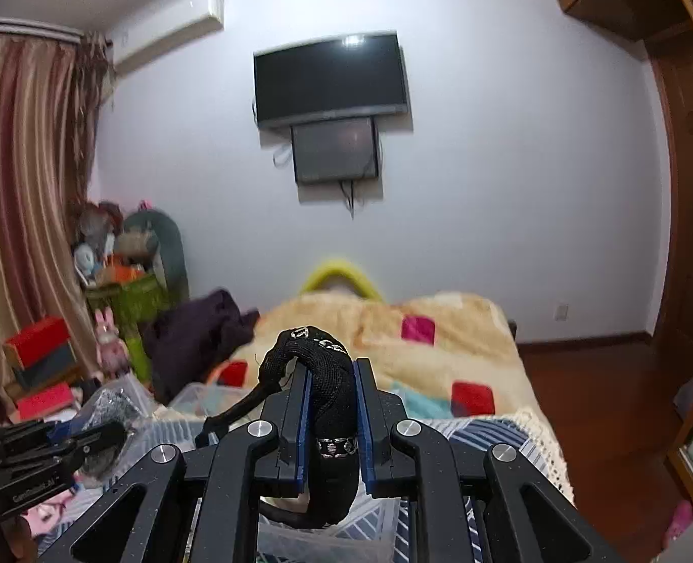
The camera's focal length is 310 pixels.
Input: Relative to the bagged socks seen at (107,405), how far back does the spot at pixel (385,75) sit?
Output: approximately 1.1 m
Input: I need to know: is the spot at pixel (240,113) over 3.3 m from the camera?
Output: no
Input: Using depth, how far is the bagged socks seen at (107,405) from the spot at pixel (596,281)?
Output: approximately 2.0 m
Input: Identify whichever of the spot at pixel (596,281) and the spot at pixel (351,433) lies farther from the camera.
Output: the spot at pixel (596,281)
